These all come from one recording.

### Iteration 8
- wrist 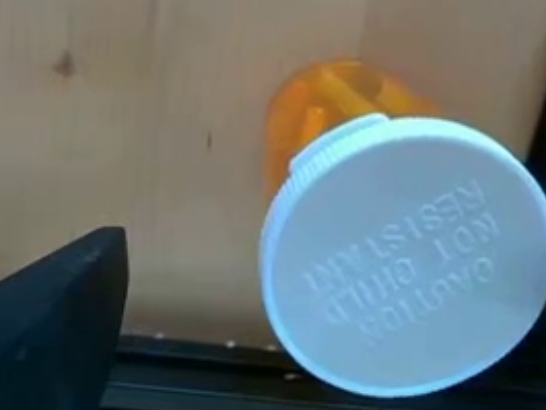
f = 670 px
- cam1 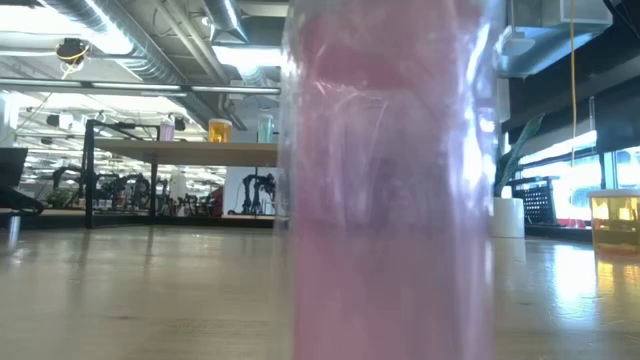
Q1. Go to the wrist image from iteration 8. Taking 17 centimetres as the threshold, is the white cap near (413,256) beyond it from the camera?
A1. Nope

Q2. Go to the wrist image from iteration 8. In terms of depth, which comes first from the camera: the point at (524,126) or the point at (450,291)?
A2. The point at (450,291)


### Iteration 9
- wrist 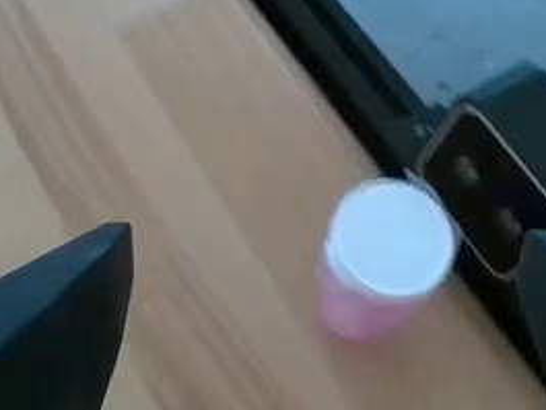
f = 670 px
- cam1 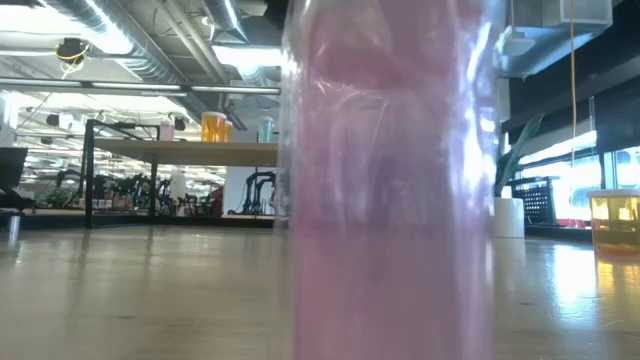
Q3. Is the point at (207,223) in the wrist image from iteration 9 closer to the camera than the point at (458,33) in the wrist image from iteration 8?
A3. Nope

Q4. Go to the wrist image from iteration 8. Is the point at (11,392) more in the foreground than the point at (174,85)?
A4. Yep

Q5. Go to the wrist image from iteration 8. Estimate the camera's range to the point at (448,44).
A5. ~15.7 centimetres

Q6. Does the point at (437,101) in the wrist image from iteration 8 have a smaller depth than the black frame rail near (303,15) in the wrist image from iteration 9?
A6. Yep

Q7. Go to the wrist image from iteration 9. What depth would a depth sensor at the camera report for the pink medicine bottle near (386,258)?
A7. ~14.7 centimetres

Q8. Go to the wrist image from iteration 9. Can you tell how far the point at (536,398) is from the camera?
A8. ~20.0 centimetres

